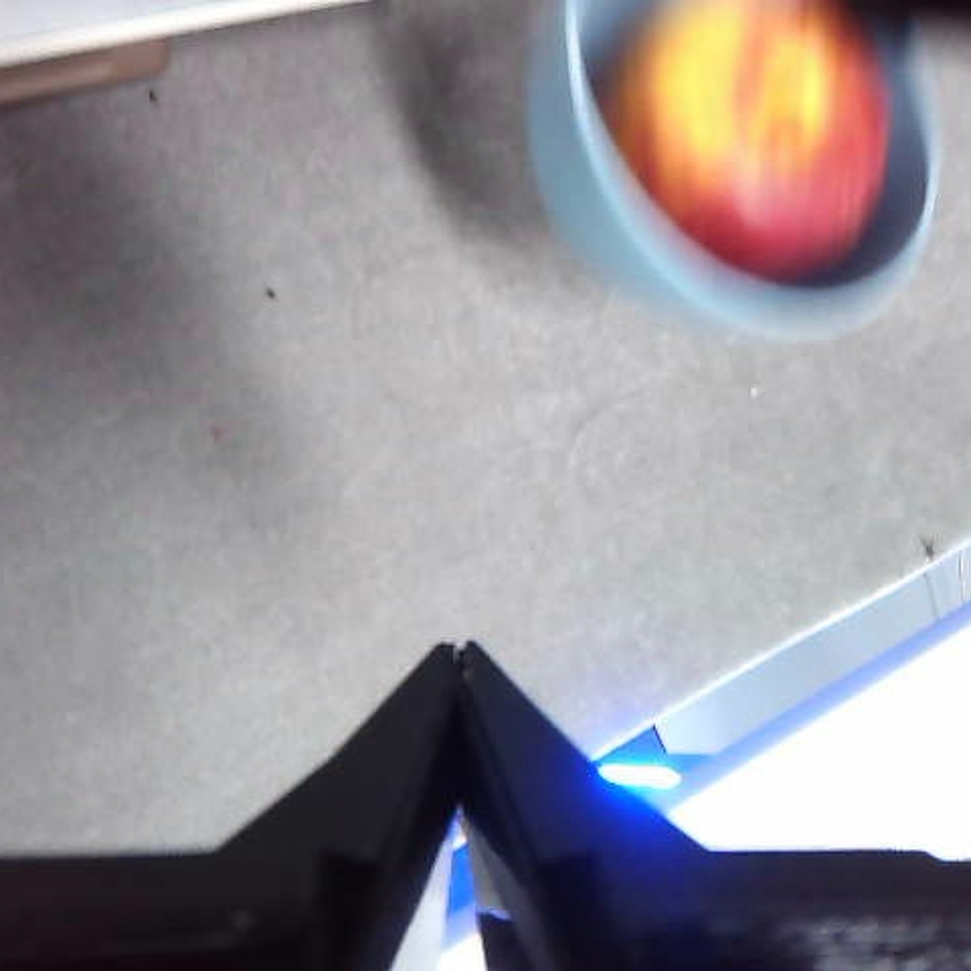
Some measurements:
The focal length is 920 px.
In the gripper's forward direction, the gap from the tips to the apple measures twenty centimetres.
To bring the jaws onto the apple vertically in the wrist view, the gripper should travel eight centimetres up.
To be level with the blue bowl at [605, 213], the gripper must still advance seventeen centimetres.
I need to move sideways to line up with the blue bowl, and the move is four centimetres right.
